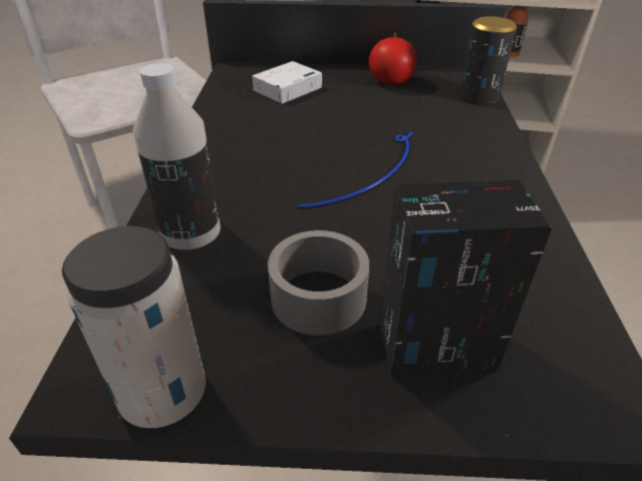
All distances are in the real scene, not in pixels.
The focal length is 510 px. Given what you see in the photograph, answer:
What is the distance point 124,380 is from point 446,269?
0.773 feet

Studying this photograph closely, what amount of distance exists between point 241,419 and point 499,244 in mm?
237

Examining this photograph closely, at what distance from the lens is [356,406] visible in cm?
41.0

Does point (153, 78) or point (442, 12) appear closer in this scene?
point (153, 78)

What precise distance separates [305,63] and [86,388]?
2.424ft

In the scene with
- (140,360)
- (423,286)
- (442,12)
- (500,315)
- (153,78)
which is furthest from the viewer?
(442,12)

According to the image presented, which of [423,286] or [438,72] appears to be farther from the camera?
[438,72]

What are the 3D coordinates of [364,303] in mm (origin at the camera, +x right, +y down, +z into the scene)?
(41, 59, 481)

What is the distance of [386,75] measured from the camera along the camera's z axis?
33.85 inches

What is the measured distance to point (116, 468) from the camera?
1100 millimetres

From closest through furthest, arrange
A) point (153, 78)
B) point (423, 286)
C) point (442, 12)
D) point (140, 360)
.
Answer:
point (140, 360) < point (423, 286) < point (153, 78) < point (442, 12)

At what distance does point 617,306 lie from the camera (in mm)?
1468

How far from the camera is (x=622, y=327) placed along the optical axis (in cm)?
47.4

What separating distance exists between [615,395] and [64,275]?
427mm

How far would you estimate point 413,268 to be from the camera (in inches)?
13.82

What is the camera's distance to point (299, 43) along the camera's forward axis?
95.0cm

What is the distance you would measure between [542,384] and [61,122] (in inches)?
53.29

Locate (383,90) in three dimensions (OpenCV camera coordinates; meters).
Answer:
(0.109, -0.260, 0.879)

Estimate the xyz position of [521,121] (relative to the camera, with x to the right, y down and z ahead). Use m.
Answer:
(0.618, -0.367, 1.567)

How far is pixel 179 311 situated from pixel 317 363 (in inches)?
5.83

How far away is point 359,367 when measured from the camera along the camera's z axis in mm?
439

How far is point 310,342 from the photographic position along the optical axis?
1.508 feet

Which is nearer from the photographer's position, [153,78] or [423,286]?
[423,286]
